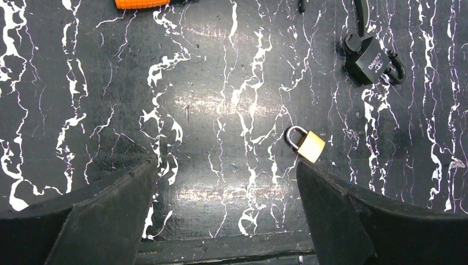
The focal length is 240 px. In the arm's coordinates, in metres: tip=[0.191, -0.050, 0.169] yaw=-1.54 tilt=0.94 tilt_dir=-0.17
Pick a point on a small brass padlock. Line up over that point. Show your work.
Small brass padlock: at (309, 149)
Spot straight below the gripper: (193, 152)
Error right in the image ≈ 0.158 m
Error up in the image ≈ 0.004 m
Image right, in the arm's axes = (cos(yaw), sin(yaw)) = (cos(-1.54), sin(-1.54)) = (0.031, -1.000)
Image up, in the arm's axes = (-sin(yaw), cos(yaw)) = (1.000, 0.031)
Move = error right × image right + error up × image up = 0.158 × (0.031, -1.000) + 0.004 × (1.000, 0.031) = (0.009, -0.158) m
New position = tip + move = (0.191, -0.050) + (0.009, -0.158) = (0.200, -0.208) m
Distance to move = √(0.009² + (-0.158)²) = 0.158 m
Lined up before moving (within 0.02 m)? 0.158 ≥ 0.02, so no
